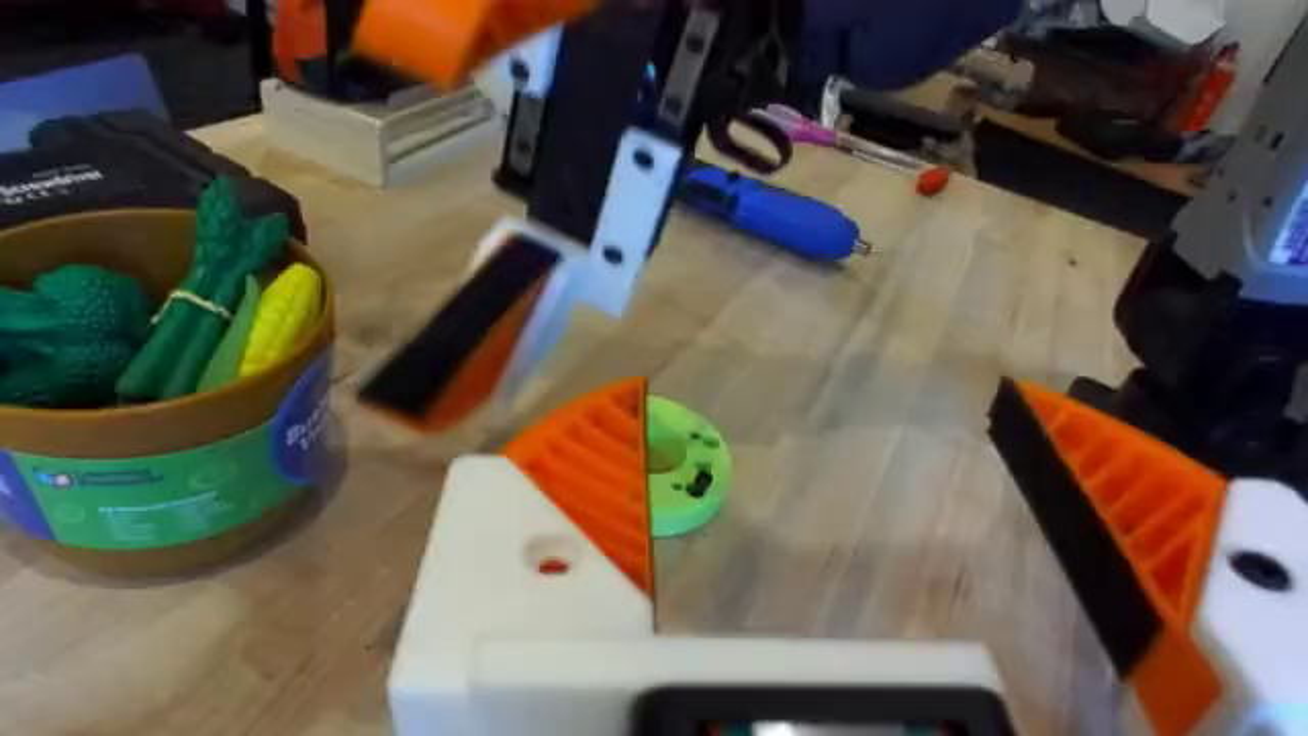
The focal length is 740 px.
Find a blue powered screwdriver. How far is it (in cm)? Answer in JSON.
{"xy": [787, 217], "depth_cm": 61.3}
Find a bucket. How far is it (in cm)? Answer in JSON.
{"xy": [148, 487], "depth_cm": 25.6}
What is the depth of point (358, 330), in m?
0.446
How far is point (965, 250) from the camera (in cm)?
71.3
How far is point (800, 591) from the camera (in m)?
0.354
